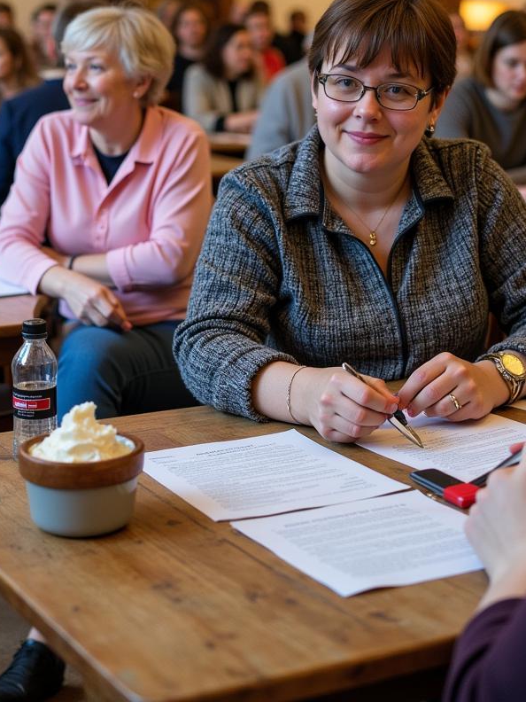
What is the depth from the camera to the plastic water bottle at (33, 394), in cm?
172.2
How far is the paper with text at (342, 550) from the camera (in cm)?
130.2
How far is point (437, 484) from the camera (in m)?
1.474
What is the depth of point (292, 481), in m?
1.520
